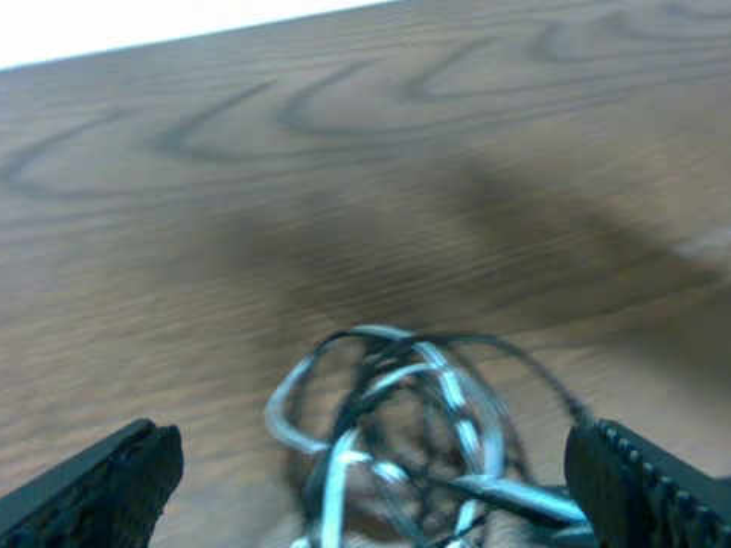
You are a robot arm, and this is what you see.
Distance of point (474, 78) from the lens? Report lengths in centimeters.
42.7
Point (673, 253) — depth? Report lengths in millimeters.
383
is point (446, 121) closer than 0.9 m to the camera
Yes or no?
yes
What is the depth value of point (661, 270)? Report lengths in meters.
0.376
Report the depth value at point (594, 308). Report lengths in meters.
0.358
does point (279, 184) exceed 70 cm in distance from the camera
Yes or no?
no
